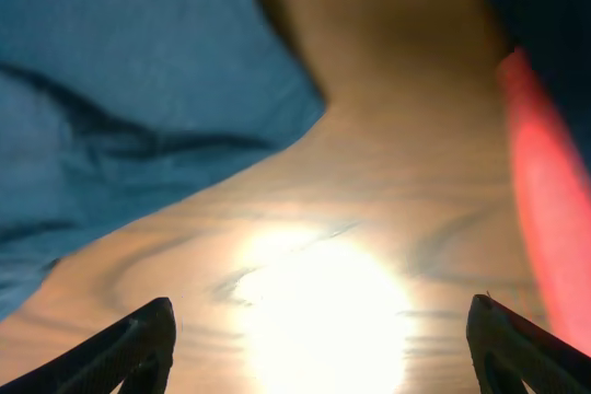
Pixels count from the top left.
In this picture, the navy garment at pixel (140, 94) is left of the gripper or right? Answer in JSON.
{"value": "left"}
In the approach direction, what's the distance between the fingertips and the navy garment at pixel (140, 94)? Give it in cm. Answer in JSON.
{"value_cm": 17.7}
